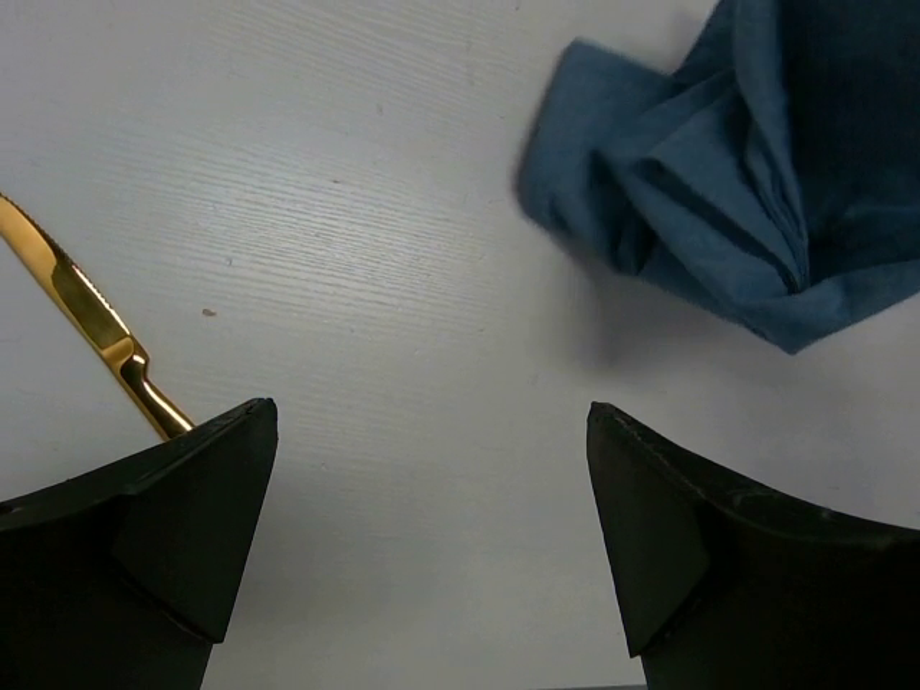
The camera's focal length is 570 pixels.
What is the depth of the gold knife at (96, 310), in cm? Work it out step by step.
Real size: about 1.8 cm
Endpoints: (77, 326), (107, 302)
Apparent size = sqrt((107 - 77)^2 + (326 - 302)^2) = 38 px
Depth = focal length * real size / apparent size = 570 * 1.8 / 38 = 27.0 cm
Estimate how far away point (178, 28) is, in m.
0.29
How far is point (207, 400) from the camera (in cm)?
29.9
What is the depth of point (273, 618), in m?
0.31
